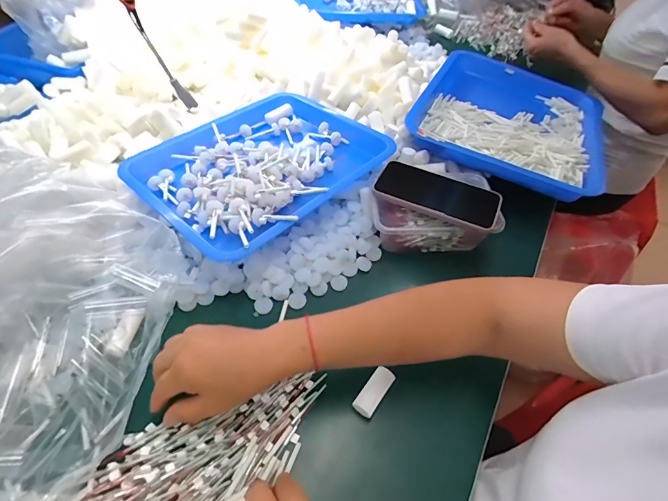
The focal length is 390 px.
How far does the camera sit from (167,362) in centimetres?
35.9

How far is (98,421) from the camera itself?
0.360 meters

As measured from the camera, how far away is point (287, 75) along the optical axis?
27.65 inches

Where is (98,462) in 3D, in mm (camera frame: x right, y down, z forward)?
(-213, 191, 353)

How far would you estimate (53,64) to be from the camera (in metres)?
0.698

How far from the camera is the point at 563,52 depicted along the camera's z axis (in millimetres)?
855

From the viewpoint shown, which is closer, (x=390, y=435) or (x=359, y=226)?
(x=390, y=435)

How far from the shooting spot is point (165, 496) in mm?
331

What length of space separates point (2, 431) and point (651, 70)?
45.58 inches

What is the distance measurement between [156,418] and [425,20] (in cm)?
111.6

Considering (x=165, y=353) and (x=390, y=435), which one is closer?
(x=165, y=353)

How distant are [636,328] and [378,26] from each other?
997mm

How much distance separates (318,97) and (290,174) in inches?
8.50

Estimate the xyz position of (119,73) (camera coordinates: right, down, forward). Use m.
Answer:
(-0.359, -0.296, 0.651)

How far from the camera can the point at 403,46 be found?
2.519 ft

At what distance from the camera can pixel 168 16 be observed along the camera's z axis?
692mm

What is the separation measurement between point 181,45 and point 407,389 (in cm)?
67.6

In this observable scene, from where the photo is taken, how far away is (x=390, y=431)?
0.409 m

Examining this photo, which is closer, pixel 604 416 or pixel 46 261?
pixel 604 416

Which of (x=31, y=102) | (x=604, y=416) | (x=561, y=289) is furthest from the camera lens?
(x=31, y=102)

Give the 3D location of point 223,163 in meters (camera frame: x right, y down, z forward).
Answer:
(-0.157, -0.123, 0.553)

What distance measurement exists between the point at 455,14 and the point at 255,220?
988mm

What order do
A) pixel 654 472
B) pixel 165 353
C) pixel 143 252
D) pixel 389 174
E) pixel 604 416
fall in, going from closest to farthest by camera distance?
1. pixel 654 472
2. pixel 604 416
3. pixel 165 353
4. pixel 143 252
5. pixel 389 174
